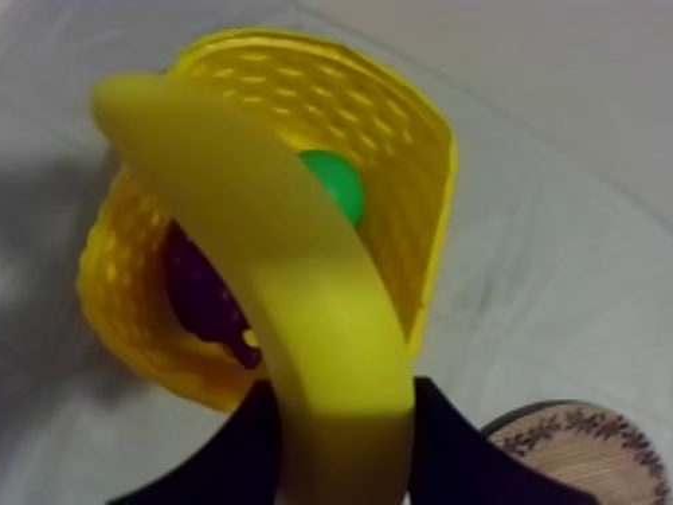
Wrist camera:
The camera sees the yellow basket at (410, 126) at a depth of 39 centimetres.
From where the picture was taken, the surface at (372, 46) is about 50 centimetres away.
The camera sees the surface at (449, 343) at a depth of 44 centimetres.
The distance from the camera to the surface at (10, 288) is 35 centimetres.
Straight-line distance, the yellow basket at (410, 126) to the surface at (74, 476): 37 centimetres.
From the viewpoint of this photo, the surface at (38, 149) is 39 centimetres away.
As the crow flies, the surface at (38, 149) to the surface at (449, 343) is 40 centimetres.
